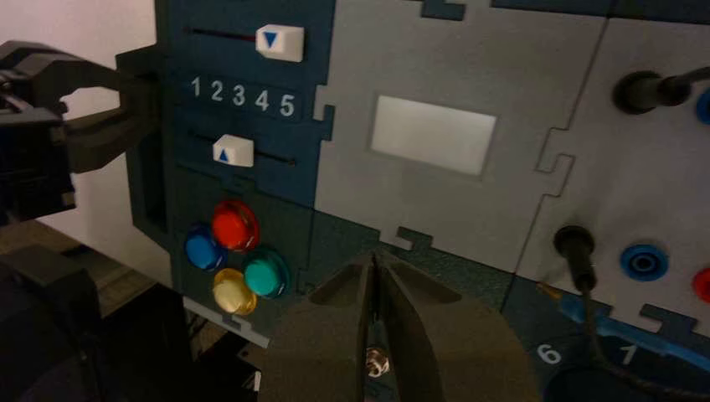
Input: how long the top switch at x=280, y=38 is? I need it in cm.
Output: 2.0 centimeters
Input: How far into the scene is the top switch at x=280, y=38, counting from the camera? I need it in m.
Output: 0.150 meters
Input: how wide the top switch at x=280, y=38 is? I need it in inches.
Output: 0.5 inches
